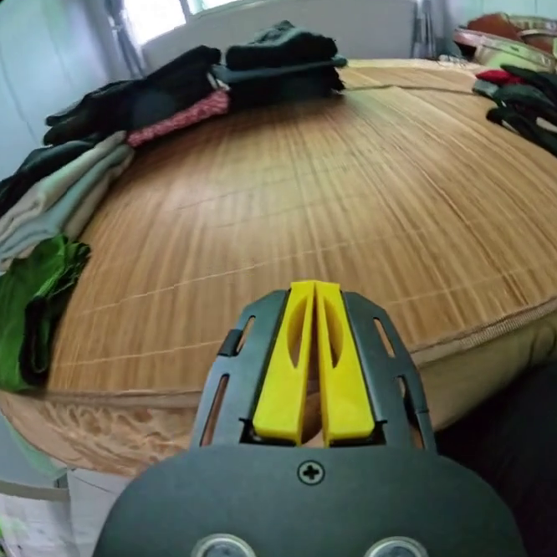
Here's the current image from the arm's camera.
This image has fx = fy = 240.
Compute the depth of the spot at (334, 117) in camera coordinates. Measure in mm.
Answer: 458
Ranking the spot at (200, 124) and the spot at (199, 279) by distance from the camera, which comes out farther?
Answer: spot at (200, 124)
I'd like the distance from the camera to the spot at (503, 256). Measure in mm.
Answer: 165
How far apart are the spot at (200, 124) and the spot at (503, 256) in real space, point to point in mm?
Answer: 837
